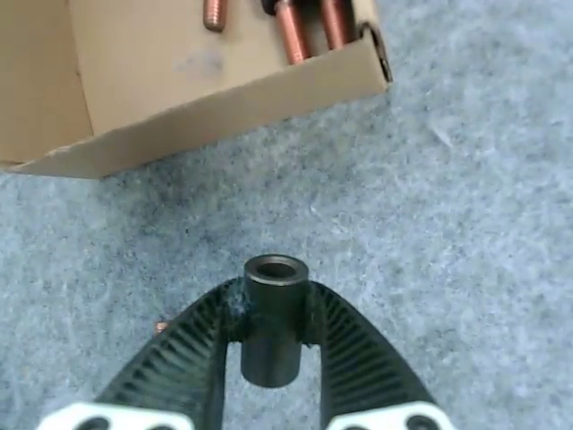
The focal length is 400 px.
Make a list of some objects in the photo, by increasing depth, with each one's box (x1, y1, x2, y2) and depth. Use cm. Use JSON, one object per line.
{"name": "copper threaded bolt", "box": [321, 0, 351, 49], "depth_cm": 15.1}
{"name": "copper threaded bolt", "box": [275, 0, 312, 64], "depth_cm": 15.6}
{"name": "cardboard box", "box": [0, 0, 391, 177], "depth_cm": 20.0}

